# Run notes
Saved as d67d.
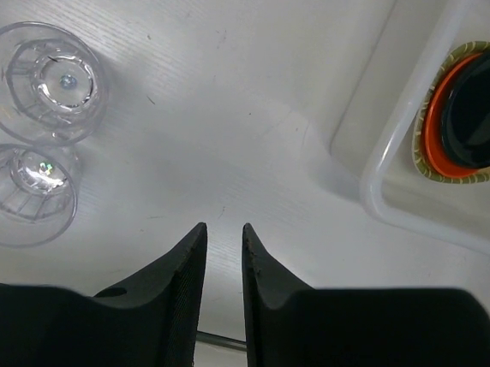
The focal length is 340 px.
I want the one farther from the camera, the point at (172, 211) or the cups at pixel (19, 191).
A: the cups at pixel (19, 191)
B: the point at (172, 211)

B

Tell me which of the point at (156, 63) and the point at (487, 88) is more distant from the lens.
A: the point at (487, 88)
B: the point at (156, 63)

A

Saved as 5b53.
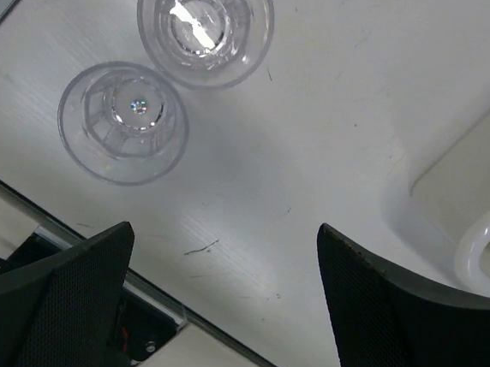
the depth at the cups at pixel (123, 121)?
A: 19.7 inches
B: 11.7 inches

B

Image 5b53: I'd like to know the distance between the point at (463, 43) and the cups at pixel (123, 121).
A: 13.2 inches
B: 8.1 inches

A

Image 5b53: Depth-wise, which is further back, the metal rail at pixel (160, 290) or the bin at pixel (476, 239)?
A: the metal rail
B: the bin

A

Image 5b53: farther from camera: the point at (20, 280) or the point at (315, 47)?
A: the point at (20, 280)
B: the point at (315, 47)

B

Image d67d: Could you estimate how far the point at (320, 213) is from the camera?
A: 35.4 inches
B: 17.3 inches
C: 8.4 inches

B

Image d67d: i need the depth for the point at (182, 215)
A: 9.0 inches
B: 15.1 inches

B

